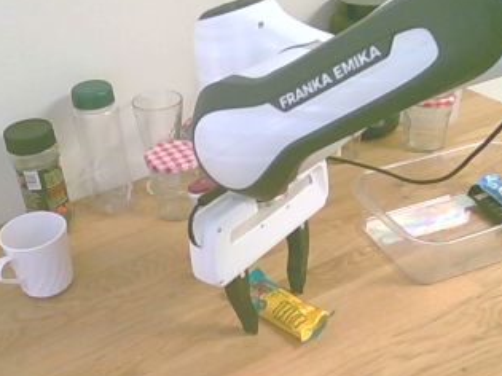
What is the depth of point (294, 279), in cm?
75.8
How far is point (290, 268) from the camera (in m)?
0.752
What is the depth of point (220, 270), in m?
0.619
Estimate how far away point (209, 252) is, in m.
0.606
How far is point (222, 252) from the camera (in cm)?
61.4
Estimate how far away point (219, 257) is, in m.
0.612
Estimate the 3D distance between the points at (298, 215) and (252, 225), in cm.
7.6
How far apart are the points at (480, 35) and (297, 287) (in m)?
0.456
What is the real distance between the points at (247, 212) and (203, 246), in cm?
5.8
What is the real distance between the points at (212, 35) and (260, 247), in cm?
22.1
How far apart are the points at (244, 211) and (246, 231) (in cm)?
2.4
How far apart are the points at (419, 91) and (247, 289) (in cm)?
34.4
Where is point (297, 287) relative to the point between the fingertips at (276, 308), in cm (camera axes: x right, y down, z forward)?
2.7, -2.3, 1.8
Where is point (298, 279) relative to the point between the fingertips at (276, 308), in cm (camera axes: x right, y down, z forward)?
2.8, -3.4, 0.9
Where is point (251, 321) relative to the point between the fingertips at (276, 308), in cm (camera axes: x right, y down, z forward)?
-3.2, 1.0, -4.3
